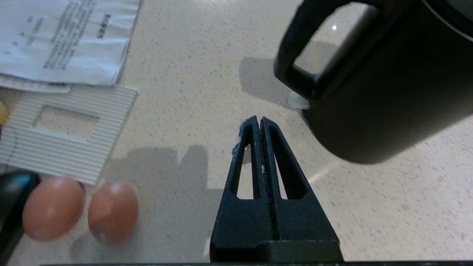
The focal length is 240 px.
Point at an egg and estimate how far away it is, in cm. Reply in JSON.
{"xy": [112, 215], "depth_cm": 21.8}
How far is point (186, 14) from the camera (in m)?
0.357
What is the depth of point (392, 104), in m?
0.189
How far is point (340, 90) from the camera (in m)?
0.226
